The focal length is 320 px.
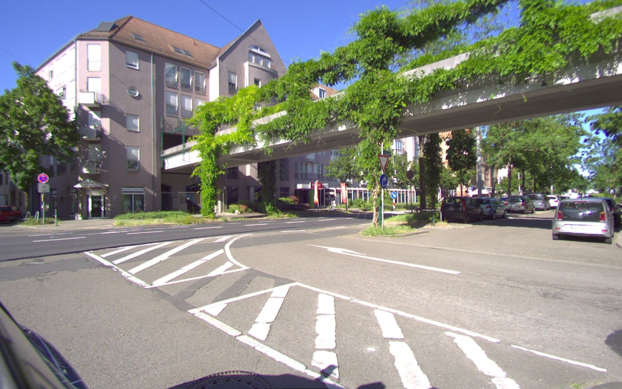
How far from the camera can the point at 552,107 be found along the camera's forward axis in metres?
12.7

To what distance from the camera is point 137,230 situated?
1614cm

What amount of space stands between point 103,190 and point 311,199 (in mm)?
25540

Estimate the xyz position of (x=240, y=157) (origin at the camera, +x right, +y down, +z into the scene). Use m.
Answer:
(-5.12, -2.74, 25.29)

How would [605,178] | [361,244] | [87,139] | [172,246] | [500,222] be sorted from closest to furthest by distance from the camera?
1. [172,246]
2. [361,244]
3. [500,222]
4. [87,139]
5. [605,178]

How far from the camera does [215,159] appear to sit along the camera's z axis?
23.4 meters

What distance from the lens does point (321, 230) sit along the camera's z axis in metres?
15.5

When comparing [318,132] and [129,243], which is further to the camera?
[318,132]

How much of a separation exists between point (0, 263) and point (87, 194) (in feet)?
77.3

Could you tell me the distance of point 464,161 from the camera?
24660 mm

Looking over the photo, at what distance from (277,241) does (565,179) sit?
6703cm

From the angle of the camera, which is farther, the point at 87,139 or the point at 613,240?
the point at 87,139

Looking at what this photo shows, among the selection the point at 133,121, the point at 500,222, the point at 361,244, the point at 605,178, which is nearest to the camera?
the point at 361,244

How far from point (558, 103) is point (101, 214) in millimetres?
36827

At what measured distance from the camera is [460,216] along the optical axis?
59.9 ft

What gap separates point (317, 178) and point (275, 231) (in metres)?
32.2

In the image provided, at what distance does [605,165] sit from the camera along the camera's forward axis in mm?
78592

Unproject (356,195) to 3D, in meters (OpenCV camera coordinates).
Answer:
(7.65, 0.33, 49.53)

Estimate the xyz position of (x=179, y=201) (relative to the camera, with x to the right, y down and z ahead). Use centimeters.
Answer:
(-1268, 82, 3228)

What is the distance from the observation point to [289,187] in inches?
1565

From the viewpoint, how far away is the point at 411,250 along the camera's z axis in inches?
371

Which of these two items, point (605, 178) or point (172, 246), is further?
point (605, 178)

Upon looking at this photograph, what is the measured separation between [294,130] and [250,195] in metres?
18.9
